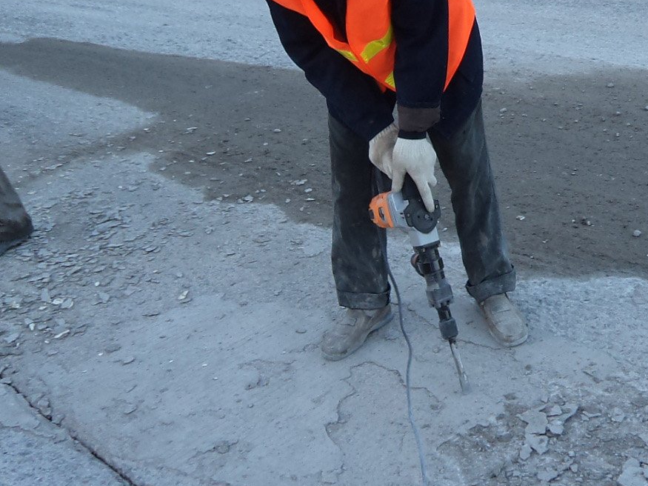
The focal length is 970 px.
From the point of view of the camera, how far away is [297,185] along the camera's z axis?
448 cm

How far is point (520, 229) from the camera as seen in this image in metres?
3.79

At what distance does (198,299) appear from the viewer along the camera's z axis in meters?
3.69

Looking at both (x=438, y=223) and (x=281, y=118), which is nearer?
(x=438, y=223)

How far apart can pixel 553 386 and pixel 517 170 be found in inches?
63.7

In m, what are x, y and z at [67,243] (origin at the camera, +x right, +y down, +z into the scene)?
(-1.06, 0.00, 4.30)

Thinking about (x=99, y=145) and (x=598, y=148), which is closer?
(x=598, y=148)

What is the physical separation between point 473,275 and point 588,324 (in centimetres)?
41

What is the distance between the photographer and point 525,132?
4.61m

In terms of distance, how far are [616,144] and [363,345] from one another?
1787 millimetres

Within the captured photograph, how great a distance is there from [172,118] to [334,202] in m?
2.64

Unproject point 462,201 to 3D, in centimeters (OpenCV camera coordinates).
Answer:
(43, -13, 302)

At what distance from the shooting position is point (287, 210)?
14.0ft

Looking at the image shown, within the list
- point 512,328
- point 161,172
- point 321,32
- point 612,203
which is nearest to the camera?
point 321,32

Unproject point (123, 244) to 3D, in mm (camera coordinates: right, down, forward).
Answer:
(-821, 3, 4204)

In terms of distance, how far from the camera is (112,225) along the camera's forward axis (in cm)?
440

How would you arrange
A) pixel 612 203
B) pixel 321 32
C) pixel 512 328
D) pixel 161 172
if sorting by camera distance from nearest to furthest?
pixel 321 32, pixel 512 328, pixel 612 203, pixel 161 172

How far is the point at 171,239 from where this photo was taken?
165 inches

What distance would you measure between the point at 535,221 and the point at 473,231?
838 millimetres

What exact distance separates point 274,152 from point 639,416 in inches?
105

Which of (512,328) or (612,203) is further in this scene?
(612,203)

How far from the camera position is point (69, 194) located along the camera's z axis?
4.80m

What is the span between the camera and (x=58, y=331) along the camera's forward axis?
3628 mm
